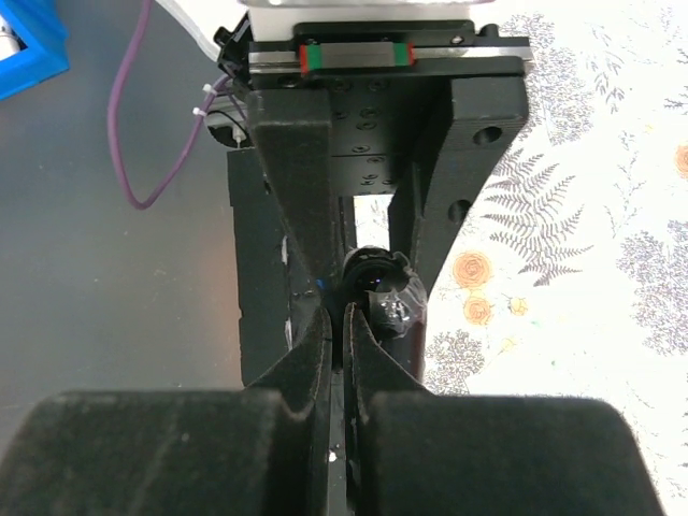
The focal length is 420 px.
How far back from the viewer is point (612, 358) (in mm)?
397

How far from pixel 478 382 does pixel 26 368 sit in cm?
50.6

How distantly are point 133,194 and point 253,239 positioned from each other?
15.8 cm

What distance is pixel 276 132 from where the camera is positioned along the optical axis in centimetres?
10.9

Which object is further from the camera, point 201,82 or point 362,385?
point 201,82

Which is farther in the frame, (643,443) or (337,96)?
(643,443)

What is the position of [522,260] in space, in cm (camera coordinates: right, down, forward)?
(17.8, -0.2, 41.9)

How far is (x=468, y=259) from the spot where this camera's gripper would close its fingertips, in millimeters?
306

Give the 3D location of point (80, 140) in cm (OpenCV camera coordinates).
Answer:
(-32.2, -14.9, 50.8)

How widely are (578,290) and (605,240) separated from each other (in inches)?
2.23

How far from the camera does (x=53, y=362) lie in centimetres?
48.0

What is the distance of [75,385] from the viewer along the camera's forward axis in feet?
1.552

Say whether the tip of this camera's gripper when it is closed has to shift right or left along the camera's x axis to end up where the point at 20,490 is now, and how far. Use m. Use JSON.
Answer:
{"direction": "left", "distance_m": 0.022}

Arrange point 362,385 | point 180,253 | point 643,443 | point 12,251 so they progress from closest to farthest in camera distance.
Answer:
point 362,385
point 643,443
point 180,253
point 12,251

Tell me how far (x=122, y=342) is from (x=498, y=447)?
51.6 centimetres

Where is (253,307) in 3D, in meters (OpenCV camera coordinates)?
(-0.098, 0.048, 0.453)

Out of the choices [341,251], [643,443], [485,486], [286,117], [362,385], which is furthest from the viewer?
[643,443]

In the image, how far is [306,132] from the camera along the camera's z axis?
0.359 ft

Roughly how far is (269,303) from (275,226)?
0.275 feet

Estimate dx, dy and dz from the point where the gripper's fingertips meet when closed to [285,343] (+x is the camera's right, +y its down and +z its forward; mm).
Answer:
(-61, 66, 294)

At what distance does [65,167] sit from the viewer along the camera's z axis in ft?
1.665

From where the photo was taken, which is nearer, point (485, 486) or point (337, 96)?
point (485, 486)

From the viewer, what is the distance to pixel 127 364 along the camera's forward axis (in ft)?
1.531

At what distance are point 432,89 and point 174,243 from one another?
0.420 m

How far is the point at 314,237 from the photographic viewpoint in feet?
0.479

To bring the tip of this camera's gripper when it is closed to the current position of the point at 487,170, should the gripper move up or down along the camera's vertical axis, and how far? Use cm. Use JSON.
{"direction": "up", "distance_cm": 4.8}

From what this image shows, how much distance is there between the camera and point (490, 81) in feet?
0.362
